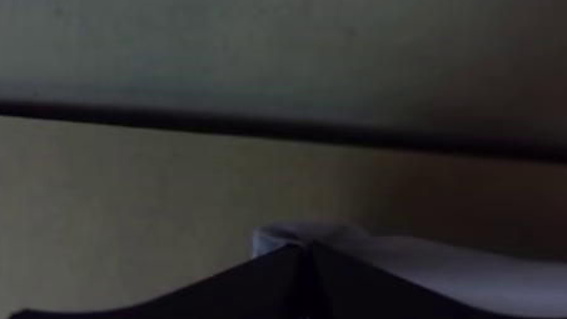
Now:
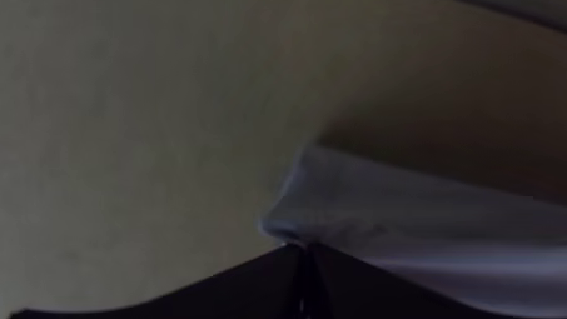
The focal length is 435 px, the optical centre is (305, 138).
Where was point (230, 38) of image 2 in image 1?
[124, 256]
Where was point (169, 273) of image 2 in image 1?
out of view
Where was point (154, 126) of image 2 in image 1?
out of view
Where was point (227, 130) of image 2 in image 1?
out of view
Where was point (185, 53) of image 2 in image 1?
[73, 276]
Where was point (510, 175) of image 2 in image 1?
out of view
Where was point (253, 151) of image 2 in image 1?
out of view
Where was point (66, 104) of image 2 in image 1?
out of view
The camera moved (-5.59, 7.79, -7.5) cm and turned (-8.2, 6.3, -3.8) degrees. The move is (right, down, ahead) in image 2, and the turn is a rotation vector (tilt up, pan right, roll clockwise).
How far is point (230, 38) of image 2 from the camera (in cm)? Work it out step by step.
Same point in image 1: (124, 256)
Lens distortion: too large to triangulate
Depth by eye ≈ 23.9 cm
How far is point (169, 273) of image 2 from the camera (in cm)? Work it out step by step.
Same point in image 1: out of view, so can't triangulate
Depth by eye ≈ 19.3 cm
